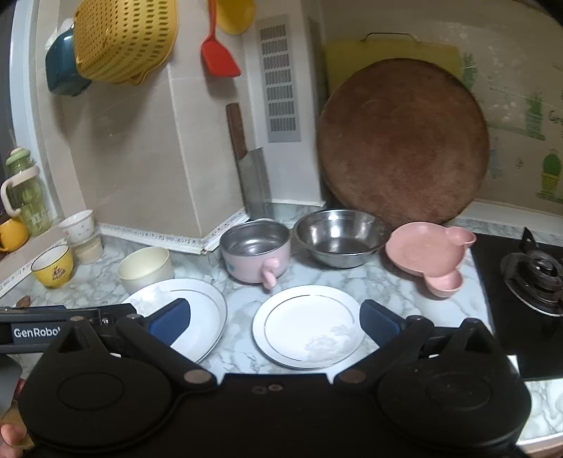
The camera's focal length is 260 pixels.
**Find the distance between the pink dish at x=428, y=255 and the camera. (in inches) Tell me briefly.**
Its depth is about 18.4 inches.

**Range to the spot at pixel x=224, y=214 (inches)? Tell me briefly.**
Its depth is about 20.8 inches.

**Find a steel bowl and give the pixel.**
x=340, y=238

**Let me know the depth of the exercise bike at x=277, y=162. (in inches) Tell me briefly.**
No exercise bike in view, so I can't say.

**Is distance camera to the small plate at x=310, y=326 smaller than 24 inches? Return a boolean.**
true

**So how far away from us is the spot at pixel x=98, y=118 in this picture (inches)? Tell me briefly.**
Its depth is about 17.4 inches.

